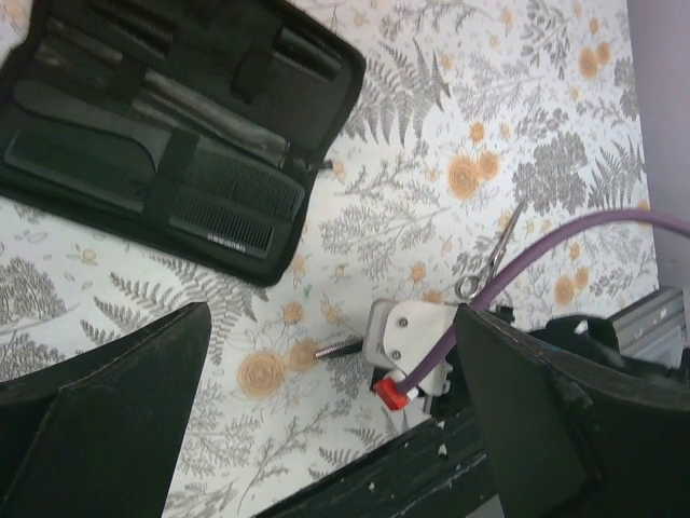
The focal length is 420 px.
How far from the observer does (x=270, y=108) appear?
0.336m

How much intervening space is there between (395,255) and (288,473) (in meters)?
0.220

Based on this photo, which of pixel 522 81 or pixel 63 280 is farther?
pixel 522 81

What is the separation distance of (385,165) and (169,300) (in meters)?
0.229

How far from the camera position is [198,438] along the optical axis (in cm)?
33.0

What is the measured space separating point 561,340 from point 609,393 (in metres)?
0.145

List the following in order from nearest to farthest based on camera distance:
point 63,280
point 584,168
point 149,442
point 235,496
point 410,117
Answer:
point 149,442
point 63,280
point 235,496
point 410,117
point 584,168

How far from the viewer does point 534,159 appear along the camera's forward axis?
0.507 metres

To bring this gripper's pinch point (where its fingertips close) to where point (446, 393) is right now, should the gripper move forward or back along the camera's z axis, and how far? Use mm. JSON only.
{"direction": "forward", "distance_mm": 143}

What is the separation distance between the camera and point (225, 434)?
1.114 ft

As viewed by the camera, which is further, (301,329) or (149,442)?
(301,329)

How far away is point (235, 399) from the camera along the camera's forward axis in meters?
0.343

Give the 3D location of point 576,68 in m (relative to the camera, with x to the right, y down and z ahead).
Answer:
(0.311, -0.252, 0.542)

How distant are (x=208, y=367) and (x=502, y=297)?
334 mm

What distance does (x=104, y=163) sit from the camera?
289mm

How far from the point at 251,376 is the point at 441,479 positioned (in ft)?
0.822

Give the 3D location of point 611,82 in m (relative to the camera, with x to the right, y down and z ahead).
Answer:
(0.383, -0.251, 0.581)

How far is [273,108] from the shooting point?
337mm

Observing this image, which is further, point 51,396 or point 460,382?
point 460,382

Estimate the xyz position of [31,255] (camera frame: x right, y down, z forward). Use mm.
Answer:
(-202, -5, 277)

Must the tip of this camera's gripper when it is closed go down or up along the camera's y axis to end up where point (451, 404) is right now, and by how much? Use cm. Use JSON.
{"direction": "down", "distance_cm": 8.0}

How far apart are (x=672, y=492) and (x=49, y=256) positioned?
0.330 m

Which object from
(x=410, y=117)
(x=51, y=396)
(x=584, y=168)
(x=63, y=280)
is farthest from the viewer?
(x=584, y=168)

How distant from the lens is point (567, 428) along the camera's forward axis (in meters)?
0.079

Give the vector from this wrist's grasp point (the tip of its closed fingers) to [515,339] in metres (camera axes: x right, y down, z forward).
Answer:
(0.047, 0.001, -0.043)

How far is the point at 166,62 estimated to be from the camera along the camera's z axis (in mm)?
301

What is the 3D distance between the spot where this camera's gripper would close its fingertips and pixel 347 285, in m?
0.241
